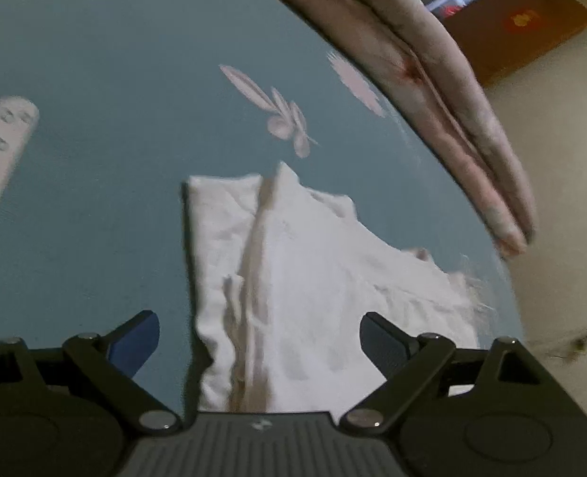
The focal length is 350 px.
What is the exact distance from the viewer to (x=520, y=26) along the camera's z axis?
1901 millimetres

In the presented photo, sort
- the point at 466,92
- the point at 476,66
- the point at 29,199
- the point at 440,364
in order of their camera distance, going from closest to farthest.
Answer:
the point at 440,364 < the point at 29,199 < the point at 466,92 < the point at 476,66

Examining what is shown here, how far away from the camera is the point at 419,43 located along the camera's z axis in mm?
595

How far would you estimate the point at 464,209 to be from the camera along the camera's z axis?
84.5 cm

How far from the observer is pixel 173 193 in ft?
0.654

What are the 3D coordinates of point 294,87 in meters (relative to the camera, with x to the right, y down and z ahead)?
(0.004, -0.172, 0.378)

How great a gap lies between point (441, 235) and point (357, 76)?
321 millimetres

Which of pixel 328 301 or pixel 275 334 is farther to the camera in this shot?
pixel 328 301

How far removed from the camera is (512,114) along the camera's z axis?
1963mm

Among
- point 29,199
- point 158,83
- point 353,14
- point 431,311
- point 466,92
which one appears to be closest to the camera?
point 29,199

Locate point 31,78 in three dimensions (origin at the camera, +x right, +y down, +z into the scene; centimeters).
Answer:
(-14.8, -9.3, 14.6)

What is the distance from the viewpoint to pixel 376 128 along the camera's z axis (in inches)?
20.90

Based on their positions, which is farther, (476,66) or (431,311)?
(476,66)

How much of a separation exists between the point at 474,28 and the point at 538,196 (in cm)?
152.9

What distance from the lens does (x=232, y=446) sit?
0.056 metres

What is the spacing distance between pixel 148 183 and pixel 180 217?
0.090ft

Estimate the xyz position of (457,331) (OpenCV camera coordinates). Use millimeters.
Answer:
(210, 117, 406)

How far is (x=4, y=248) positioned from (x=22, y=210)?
0.021 metres

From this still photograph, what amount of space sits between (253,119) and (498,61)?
2.578 meters

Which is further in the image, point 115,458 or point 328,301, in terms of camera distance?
point 328,301

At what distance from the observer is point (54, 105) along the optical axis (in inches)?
6.08

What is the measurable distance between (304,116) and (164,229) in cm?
23.3

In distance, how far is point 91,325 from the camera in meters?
0.136
